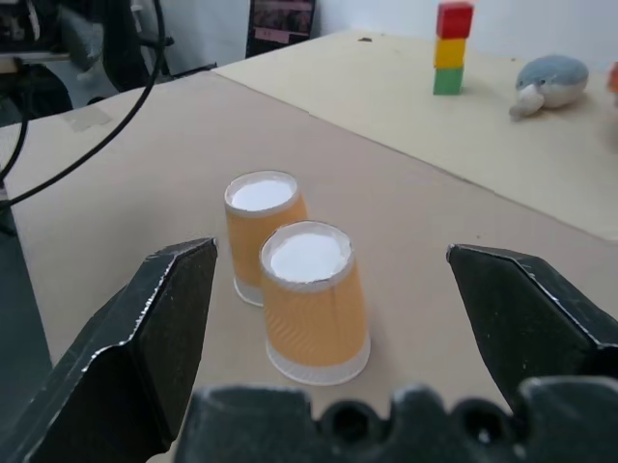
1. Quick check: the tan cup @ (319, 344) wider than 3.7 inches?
No
